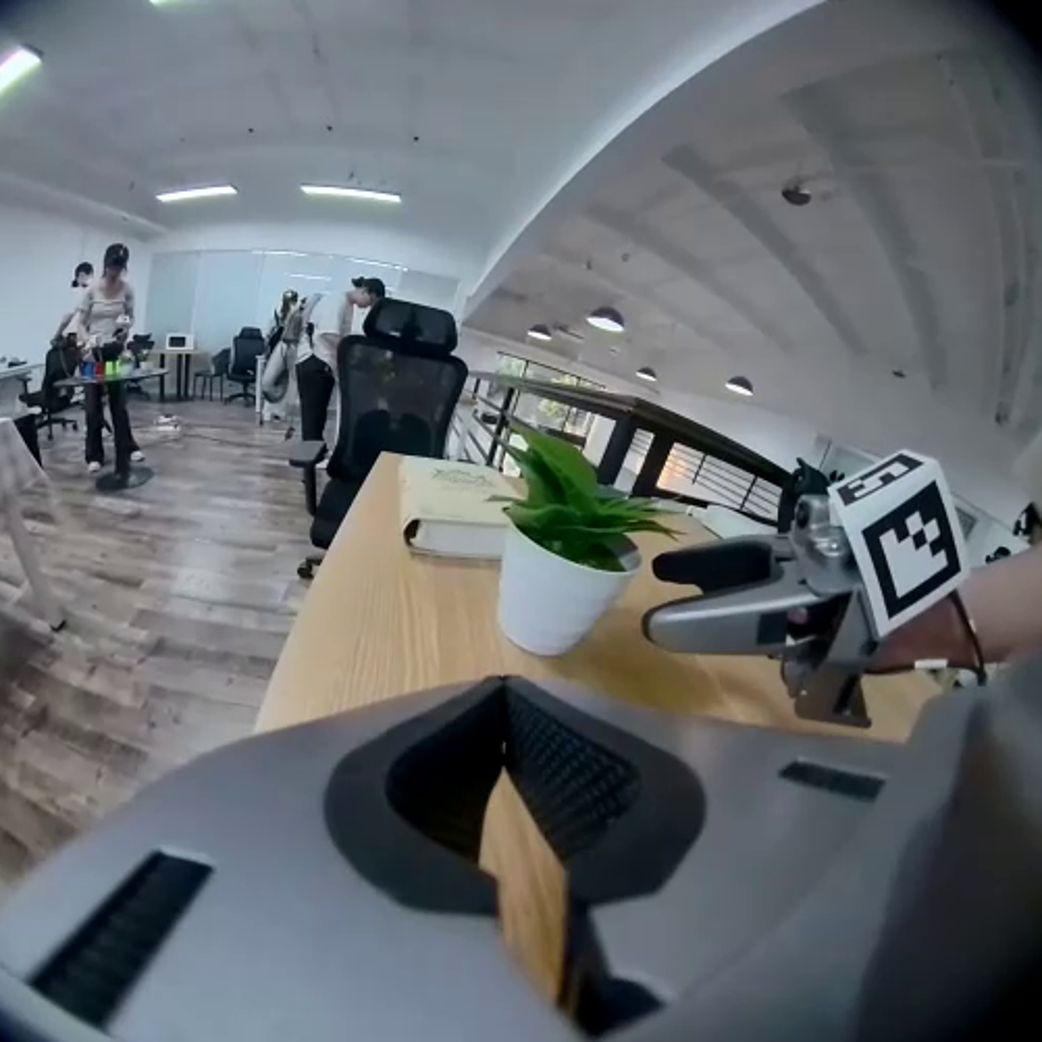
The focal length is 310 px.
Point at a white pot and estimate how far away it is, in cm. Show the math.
Pixel: (552, 600)
Opposite edges: (500, 586), (612, 601)
Apparent size = √((612 − 500)² + (601 − 586)²) = 113 px
Physical size ≈ 8.1 cm
Depth = focal length × physical size / apparent size = 310 × 8.1 / 113 = 22.2 cm
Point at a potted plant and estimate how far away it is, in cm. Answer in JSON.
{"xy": [585, 529], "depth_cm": 20.8}
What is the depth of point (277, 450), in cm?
254.3
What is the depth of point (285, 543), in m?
1.43
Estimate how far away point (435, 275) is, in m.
4.01
